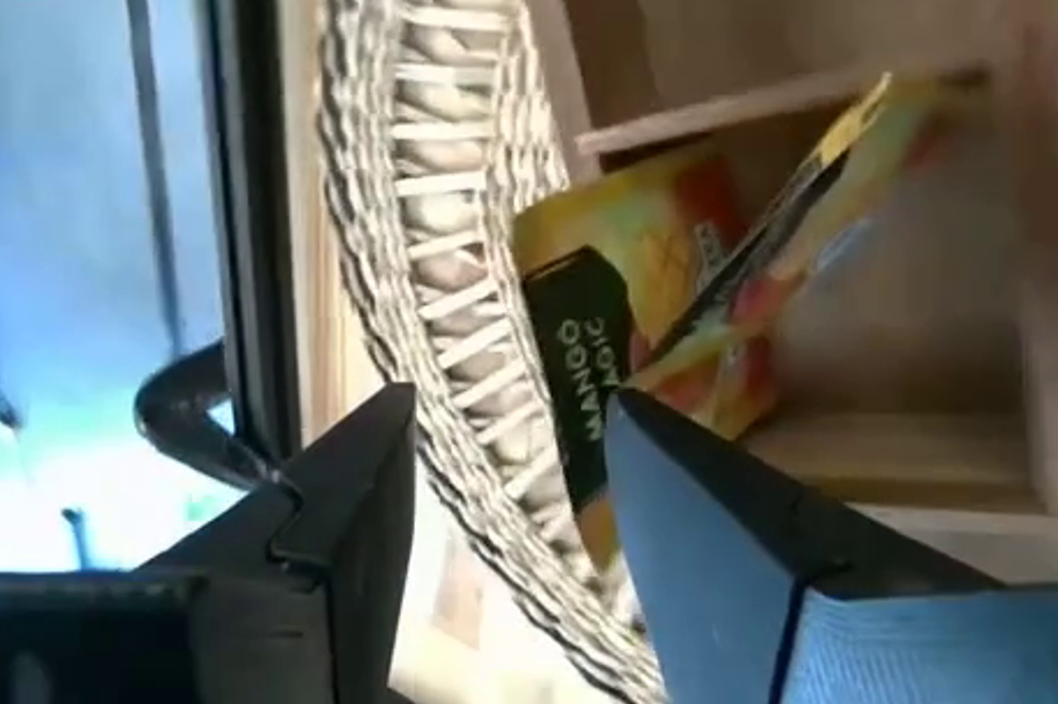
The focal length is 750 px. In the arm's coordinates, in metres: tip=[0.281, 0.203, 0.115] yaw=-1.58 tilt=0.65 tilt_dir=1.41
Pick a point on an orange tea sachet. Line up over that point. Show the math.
Orange tea sachet: pixel (728, 269)
Spot straight below the gripper: (603, 377)
Gap right in the picture: about 0.015 m
Gap up in the picture: about 0.018 m
Picture right, in the arm's axes = (cos(yaw), sin(yaw)) = (cos(-1.58), sin(-1.58)) = (-0.009, -1.000)
Picture up, in the arm's axes = (-sin(yaw), cos(yaw)) = (1.000, -0.009)
Move = gap right * picture right + gap up * picture up = 0.015 * (-0.009, -1.000) + 0.018 * (1.000, -0.009) = (0.018, -0.015) m
New position = tip + move = (0.281, 0.203) + (0.018, -0.015) = (0.299, 0.188) m
Distance to move = sqrt(0.018^2 + (-0.015)^2) = 0.023 m
Lined up before the move (within 0.02 m)? 0.023 >= 0.02, so no
